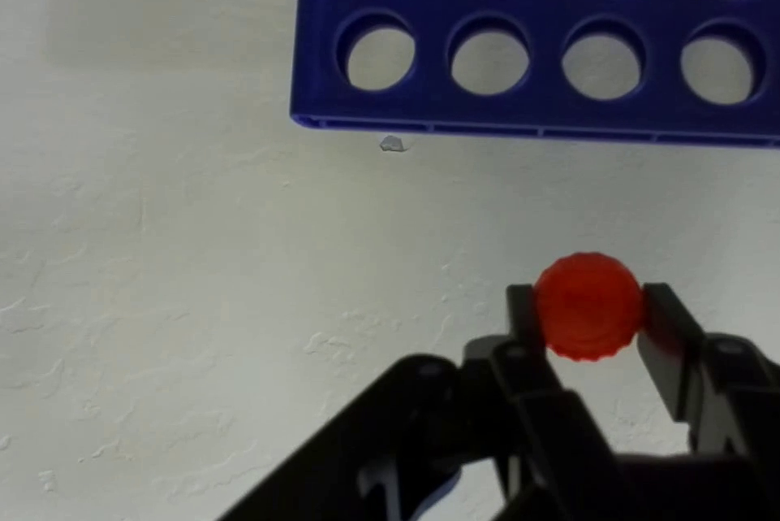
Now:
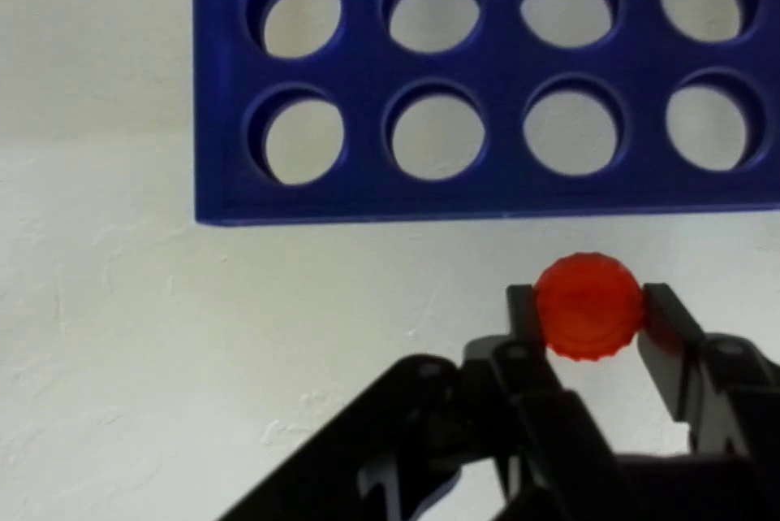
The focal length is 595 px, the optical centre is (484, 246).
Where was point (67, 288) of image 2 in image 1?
[151, 197]
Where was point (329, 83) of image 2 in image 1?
[405, 10]
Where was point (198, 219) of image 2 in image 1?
[292, 113]
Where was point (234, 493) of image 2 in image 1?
[278, 392]
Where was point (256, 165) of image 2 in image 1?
[341, 74]
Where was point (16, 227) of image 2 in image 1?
[113, 141]
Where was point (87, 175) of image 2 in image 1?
[176, 101]
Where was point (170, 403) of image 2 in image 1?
[229, 307]
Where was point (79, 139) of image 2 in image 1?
[171, 69]
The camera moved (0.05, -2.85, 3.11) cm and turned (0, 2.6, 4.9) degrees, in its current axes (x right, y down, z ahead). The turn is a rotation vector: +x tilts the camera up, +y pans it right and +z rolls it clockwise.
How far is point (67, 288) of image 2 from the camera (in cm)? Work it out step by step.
Match in image 1: (151, 197)
Lens distortion: small
With the camera's turn undone = (151, 197) rotated by (0, -2.6, -4.9) degrees = (112, 226)
Parallax in y = 226 − 288 = -62 px
Pixels from centre = 226 − 246 = -20 px
Depth = (focal length × move down − pixels from centre × move ahead) ÷ parallax = (595 × (-2.85) − (-20) × 3.11) ÷ (-62) = (-1695.75 − (-62.2)) ÷ (-62) = -1633.55 ÷ (-62) = 26.3 cm
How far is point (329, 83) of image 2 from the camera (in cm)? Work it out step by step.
Match in image 1: (405, 10)
Lens distortion: small
With the camera's turn undone = (405, 10) rotated by (0, -2.6, -4.9) degrees = (357, 17)
Parallax in y = 17 − 83 = -66 px
Pixels from centre = 17 − 246 = -229 px
Depth = (focal length × move down − pixels from centre × move ahead) ÷ parallax = (595 × (-2.85) − (-229) × 3.11) ÷ (-66) = (-1695.75 − (-712.19)) ÷ (-66) = -983.56 ÷ (-66) = 14.9 cm
